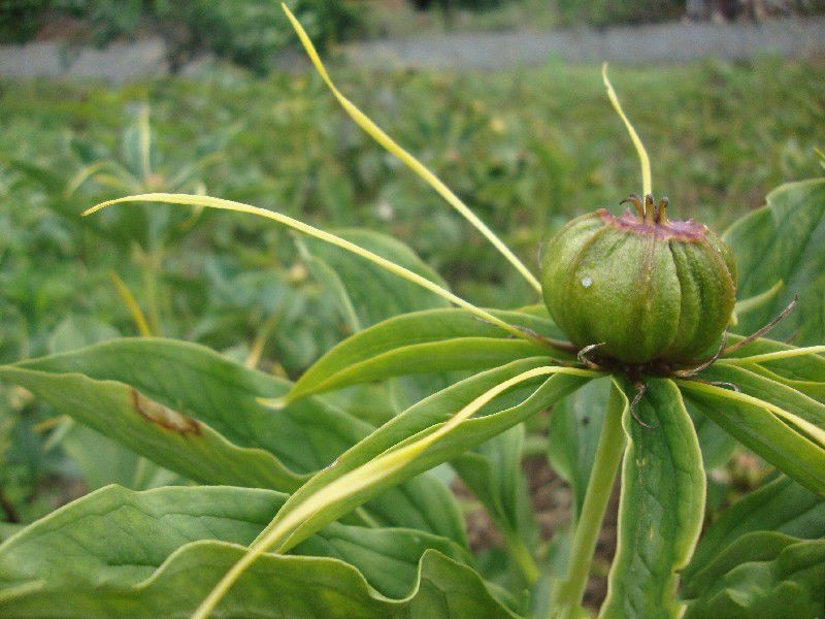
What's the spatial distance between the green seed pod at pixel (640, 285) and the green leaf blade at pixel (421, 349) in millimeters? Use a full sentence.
The Euclidean distance from the green seed pod at pixel (640, 285) to the green leaf blade at pixel (421, 349) measures 26mm.

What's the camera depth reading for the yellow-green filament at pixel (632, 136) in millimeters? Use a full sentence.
The distance between the lens and the yellow-green filament at pixel (632, 136) is 143mm.

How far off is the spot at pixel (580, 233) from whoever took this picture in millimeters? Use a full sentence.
The picture puts the spot at pixel (580, 233) at a depth of 128mm.

